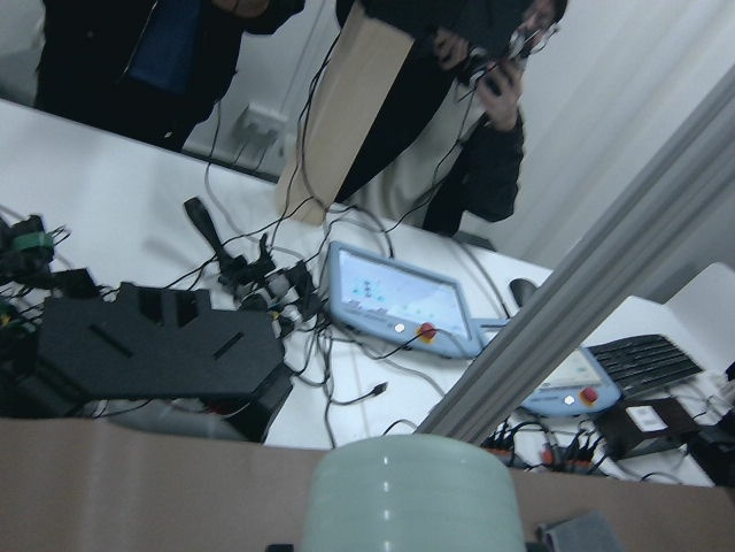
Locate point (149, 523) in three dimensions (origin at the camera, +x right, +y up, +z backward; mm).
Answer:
(-181, -203, -443)

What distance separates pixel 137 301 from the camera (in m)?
0.587

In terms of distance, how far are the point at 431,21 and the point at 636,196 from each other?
607mm

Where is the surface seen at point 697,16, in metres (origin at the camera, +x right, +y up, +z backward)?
(1.281, 1.019, -2.061)

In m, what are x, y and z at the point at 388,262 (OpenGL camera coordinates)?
(0.041, 0.033, -1.062)

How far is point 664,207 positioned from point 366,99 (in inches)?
25.62

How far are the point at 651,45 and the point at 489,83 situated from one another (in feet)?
5.457

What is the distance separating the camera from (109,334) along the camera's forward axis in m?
0.541

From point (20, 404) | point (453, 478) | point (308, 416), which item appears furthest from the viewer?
point (308, 416)

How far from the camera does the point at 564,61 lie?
2456mm

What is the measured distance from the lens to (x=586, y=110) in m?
2.533

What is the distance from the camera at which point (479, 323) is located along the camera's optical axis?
1056mm

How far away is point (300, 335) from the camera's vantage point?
0.855m

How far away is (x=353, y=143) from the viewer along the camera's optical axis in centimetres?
99.9

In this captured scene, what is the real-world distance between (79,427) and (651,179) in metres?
0.513

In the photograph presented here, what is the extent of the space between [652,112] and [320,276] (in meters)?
1.988

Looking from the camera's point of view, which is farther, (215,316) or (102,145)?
(102,145)

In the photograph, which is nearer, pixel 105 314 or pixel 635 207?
pixel 635 207

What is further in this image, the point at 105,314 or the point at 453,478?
the point at 105,314

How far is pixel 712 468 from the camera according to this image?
3.437 ft

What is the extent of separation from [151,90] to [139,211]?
382 millimetres

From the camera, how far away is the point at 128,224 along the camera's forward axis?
0.861 m

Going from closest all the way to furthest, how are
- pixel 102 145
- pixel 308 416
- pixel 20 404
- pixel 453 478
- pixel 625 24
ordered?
1. pixel 453 478
2. pixel 20 404
3. pixel 308 416
4. pixel 102 145
5. pixel 625 24
